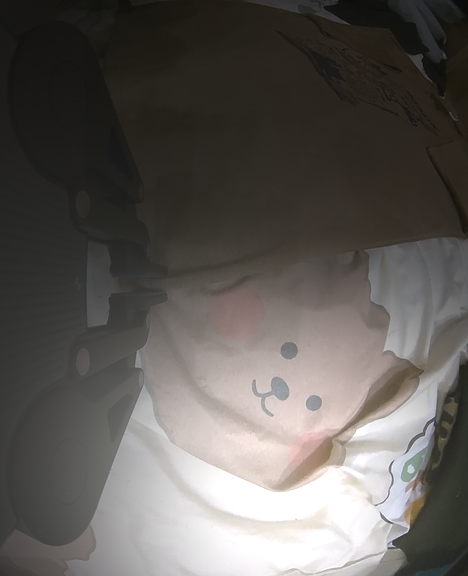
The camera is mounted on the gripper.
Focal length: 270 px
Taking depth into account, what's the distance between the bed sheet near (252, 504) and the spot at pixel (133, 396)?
12.9 cm
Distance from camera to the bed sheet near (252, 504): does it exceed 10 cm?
Yes
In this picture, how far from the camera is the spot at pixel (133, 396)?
8.3 cm from the camera.
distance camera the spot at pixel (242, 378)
15.4 cm or so.
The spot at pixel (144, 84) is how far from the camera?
I'd estimate 16.2 cm.
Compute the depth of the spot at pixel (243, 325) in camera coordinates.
15.9 cm, roughly.
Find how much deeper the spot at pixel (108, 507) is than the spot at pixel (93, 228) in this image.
Just about 6.0 cm.
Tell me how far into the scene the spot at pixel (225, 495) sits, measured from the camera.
About 13.6 cm from the camera.
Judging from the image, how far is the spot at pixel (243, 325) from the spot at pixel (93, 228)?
I get 11.4 cm.
